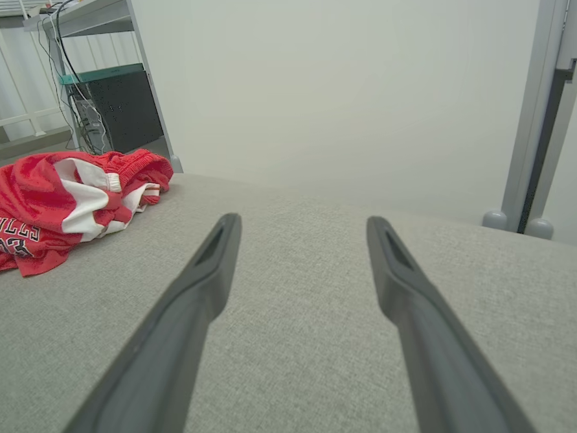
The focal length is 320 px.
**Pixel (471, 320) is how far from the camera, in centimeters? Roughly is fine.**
21 cm.

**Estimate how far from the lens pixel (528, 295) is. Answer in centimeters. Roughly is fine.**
22 cm.

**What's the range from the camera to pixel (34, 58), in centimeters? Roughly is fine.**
219 cm.

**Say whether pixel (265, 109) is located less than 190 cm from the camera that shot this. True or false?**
True.

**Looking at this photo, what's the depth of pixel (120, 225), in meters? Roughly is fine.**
0.39 m.

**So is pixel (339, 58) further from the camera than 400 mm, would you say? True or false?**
True.

